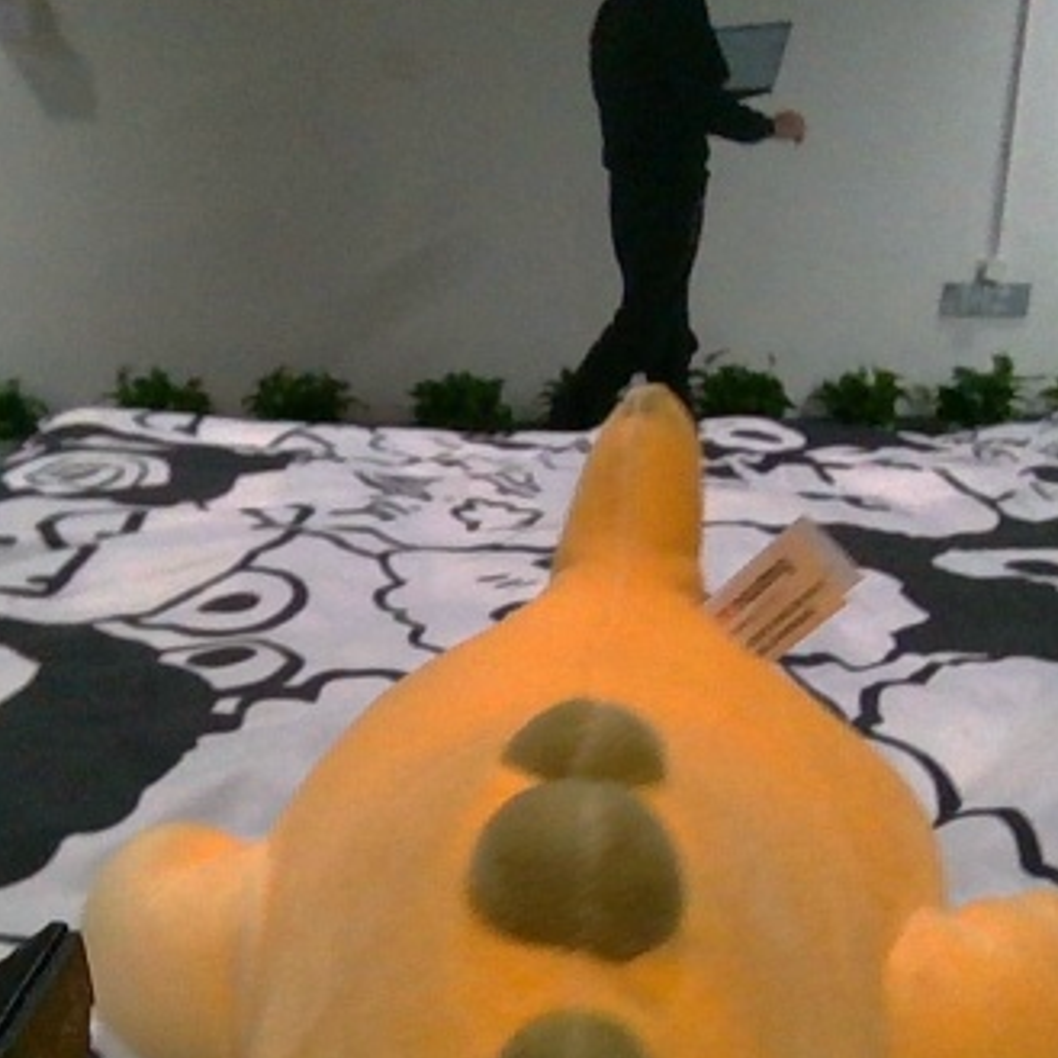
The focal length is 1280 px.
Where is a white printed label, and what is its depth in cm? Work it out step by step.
Pixel: (802, 577)
Opposite edges: (755, 557), (814, 625)
Apparent span = √((814 − 755)² + (625 − 557)²) = 90 px
Real span ≈ 2.1 cm
Distance = focal length × real span ÷ apparent span = 1280 × 2.1 ÷ 90 = 29.9 cm
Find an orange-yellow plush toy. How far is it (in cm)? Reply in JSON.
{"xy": [602, 1014], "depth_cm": 11.8}
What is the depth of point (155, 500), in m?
0.959
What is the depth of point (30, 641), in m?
0.631
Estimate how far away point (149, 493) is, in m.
0.983
